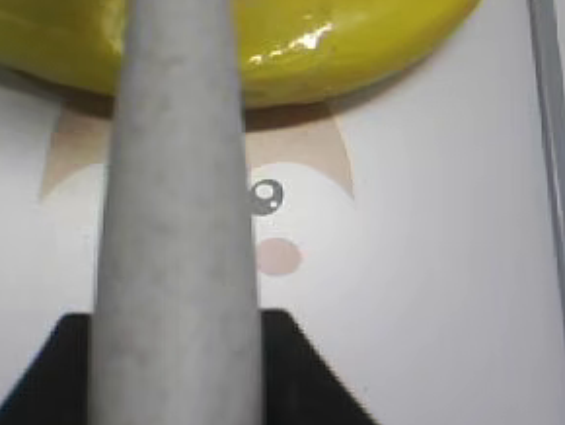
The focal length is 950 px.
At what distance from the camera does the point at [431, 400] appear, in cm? ~27.0 cm
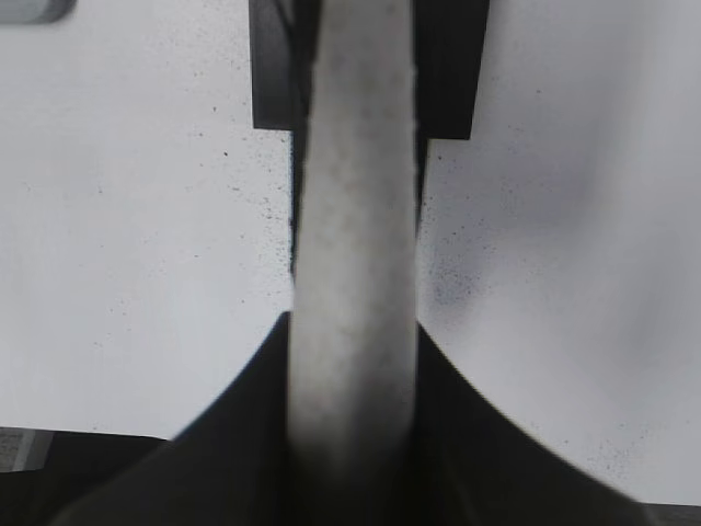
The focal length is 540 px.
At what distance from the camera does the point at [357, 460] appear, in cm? ~8.1 cm
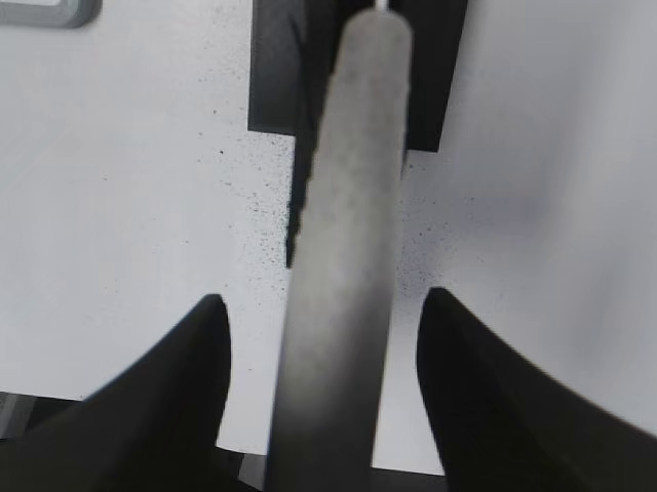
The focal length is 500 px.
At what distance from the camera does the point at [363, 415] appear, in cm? ~8.3 cm
